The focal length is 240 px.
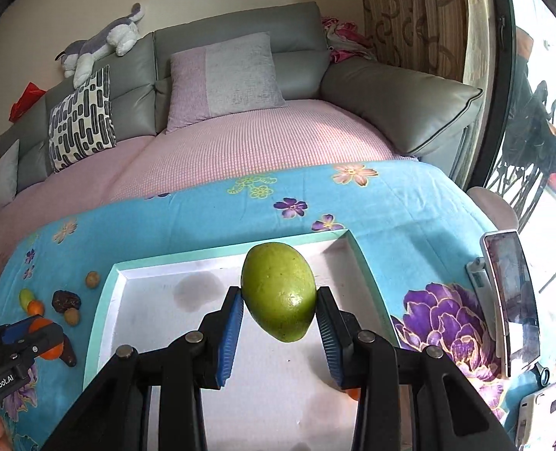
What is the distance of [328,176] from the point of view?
1.235 feet

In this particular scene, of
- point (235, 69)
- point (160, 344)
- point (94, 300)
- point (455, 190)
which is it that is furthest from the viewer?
point (235, 69)

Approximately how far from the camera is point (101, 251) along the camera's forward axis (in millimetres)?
304

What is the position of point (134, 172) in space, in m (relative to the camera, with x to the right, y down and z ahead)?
(-0.357, -0.134, 0.498)

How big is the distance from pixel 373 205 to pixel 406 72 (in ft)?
1.537

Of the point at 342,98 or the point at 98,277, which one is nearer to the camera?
the point at 98,277

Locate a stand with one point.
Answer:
(483, 298)

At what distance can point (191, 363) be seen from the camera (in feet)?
0.202

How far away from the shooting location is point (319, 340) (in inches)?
7.44

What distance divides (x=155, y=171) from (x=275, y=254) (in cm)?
47.7

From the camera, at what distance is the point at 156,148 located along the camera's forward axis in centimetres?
58.9

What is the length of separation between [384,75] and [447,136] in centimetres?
26.1

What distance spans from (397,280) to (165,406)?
9.33 inches

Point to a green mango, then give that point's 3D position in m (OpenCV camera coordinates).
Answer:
(279,290), at (0.001, 0.029, 0.102)

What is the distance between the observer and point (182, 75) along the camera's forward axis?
649 millimetres

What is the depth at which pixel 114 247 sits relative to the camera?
30.8cm

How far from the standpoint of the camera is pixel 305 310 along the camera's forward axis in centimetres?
10.3

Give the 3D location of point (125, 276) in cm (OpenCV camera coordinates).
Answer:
(-19.4, 6.4, 25.0)

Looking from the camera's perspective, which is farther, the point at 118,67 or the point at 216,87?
the point at 118,67
